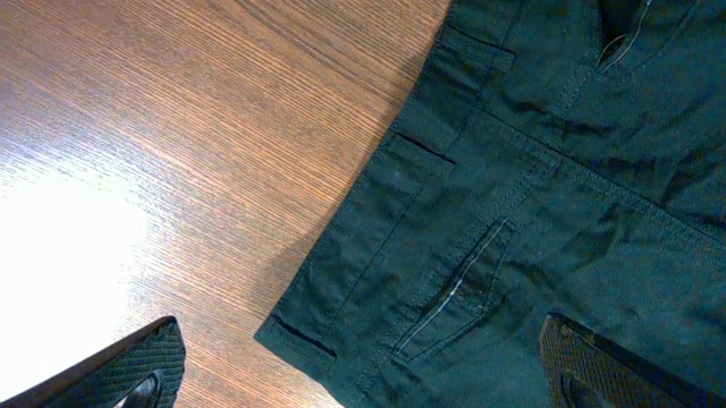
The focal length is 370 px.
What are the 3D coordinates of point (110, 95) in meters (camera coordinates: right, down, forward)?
(-0.171, -0.074, 0.246)

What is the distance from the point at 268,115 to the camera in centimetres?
25.1

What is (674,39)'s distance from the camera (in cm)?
24.9

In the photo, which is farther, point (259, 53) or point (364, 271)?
point (364, 271)

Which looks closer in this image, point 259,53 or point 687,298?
point 259,53

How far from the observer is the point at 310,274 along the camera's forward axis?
27.3 centimetres

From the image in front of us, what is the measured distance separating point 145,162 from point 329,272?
151mm

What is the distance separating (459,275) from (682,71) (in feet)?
0.69

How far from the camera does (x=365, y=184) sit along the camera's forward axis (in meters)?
0.26

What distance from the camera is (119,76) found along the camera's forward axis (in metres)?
0.24

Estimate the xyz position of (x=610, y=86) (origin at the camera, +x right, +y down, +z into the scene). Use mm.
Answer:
(171, -82, 253)

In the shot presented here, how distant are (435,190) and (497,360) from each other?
146 mm

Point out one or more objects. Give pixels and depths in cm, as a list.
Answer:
- clothes [545, 170]: 26.3 cm

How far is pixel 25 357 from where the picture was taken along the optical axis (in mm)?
279

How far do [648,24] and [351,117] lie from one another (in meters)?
0.21

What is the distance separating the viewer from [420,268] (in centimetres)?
27.4

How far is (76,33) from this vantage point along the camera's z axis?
239mm
